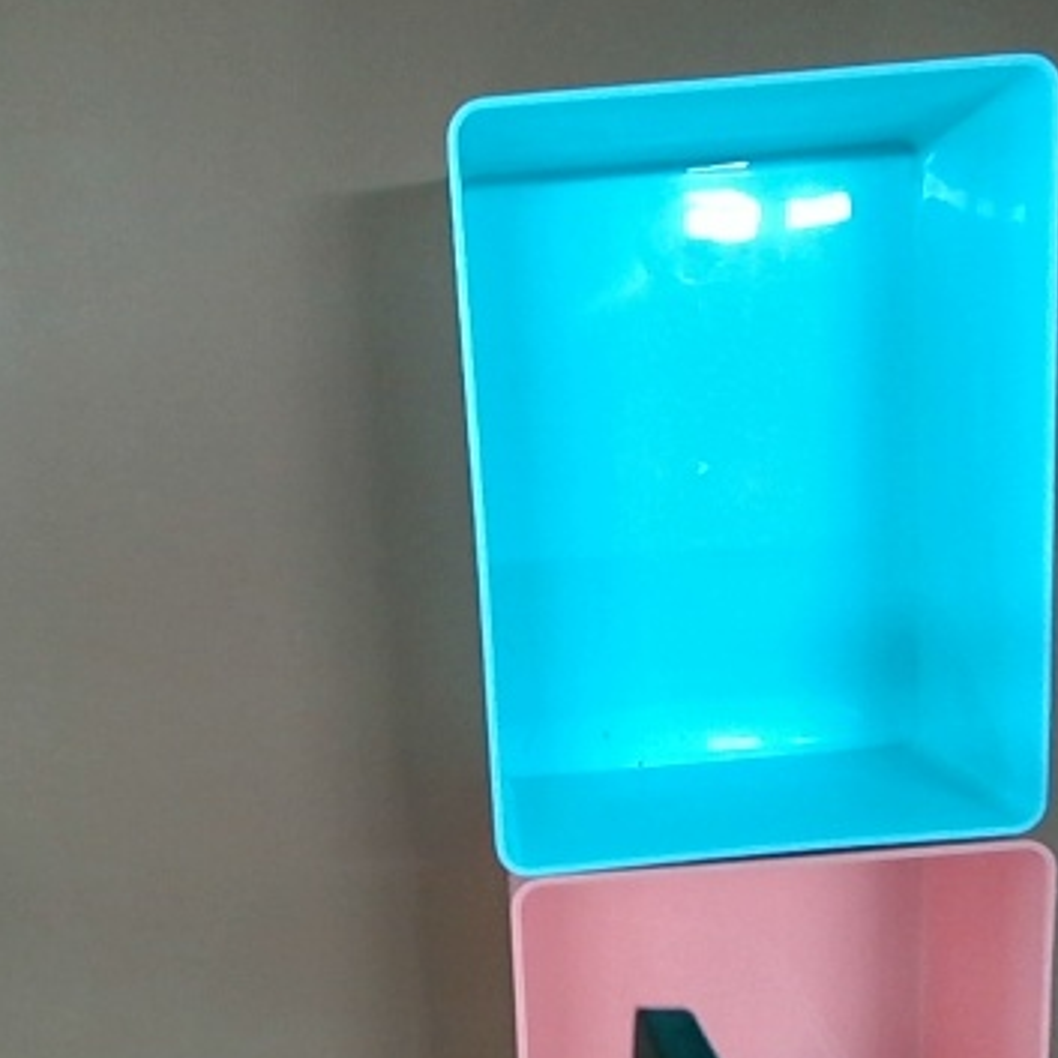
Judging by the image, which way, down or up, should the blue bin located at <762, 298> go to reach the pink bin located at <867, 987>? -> down
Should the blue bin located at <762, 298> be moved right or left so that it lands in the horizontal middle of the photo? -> left
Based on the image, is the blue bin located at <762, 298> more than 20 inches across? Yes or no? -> no
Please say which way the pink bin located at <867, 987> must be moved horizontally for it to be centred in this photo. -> left
